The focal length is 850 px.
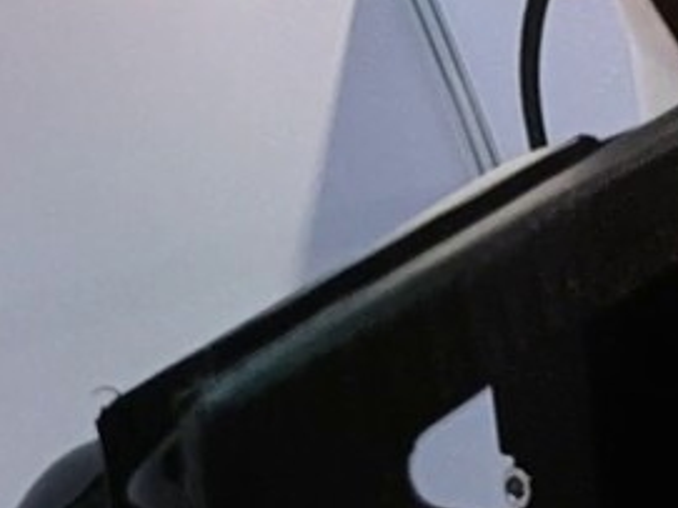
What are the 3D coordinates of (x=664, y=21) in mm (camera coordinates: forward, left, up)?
(104, -42, 31)

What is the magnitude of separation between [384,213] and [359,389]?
911 mm

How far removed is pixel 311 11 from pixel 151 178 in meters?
0.323

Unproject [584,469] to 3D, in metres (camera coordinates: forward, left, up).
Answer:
(0.099, -0.030, -0.025)

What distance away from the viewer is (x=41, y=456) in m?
0.649

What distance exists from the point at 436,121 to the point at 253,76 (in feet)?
0.896

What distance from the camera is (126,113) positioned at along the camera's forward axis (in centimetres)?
79.0

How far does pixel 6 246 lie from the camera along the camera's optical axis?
2.232 ft

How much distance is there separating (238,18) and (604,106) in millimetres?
427

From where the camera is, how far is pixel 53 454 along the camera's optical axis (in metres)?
0.657

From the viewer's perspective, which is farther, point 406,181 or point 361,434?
point 406,181

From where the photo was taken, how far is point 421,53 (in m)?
1.087

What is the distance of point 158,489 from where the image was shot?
0.068 meters

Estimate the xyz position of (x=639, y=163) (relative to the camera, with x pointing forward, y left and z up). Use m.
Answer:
(0.068, -0.025, 0.008)

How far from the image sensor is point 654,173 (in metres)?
0.068

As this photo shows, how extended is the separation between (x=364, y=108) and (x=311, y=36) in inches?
4.10

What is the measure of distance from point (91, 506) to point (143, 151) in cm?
74.2

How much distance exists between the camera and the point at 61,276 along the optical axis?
2.313 ft

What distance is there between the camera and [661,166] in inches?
2.68
